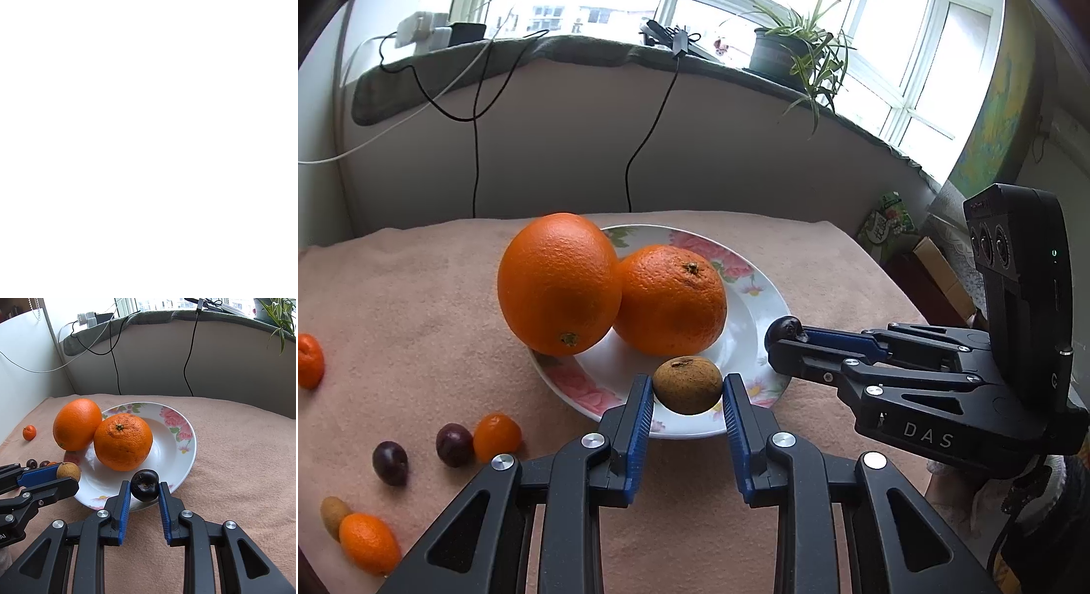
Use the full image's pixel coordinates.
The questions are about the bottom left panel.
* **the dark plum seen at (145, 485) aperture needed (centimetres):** 2.3
